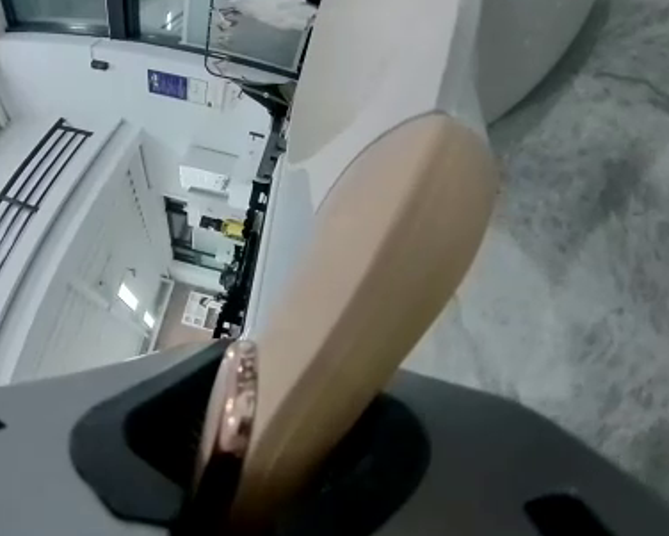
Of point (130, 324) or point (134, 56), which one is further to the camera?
point (130, 324)

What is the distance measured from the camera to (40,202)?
1.718 metres

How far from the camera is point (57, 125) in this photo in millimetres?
1972

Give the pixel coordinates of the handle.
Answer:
(365, 292)

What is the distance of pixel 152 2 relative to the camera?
137.6cm

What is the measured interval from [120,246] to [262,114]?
318.1 cm

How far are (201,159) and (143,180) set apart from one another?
1371 millimetres

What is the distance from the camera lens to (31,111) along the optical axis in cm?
173.7

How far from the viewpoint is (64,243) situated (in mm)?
1717

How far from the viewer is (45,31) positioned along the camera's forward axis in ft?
3.614

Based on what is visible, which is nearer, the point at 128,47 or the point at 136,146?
the point at 128,47

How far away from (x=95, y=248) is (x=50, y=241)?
3.666 ft

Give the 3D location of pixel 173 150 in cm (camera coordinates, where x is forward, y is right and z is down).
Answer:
(277.9, -200.8, -147.7)

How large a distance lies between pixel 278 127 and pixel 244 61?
2.652ft

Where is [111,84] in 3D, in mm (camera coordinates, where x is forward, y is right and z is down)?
(1793, -2326, -1953)

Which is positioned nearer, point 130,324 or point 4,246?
point 4,246

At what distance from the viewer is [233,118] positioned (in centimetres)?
240.8

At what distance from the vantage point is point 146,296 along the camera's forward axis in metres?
4.245
